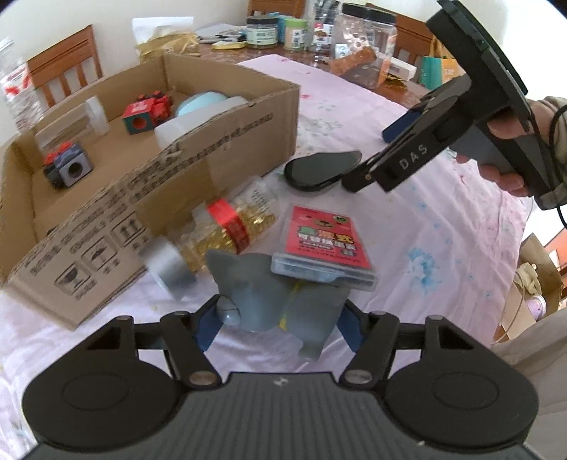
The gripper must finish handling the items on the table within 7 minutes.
Operator: Quick one: depth of the surface at (470, 265)?
Robot: About 18.3 centimeters.
Operator: Need to know how much deeper the surface at (166, 24) is than the cardboard box at (220, 141).
Robot: About 18.8 centimeters.
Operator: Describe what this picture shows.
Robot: A black gripper reaches in over a cloth-covered table where assorted small items lie beside an open cardboard box, while a person's hand holds another black device at the right.
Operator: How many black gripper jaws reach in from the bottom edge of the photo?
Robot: Two jaws
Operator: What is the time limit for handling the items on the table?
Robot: The time limit is 7 minutes.
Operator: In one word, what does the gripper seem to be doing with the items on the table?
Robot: Picking
Operator: Camera distance of the red-labelled case at (324, 243)?
Robot: About 13.7 centimeters.
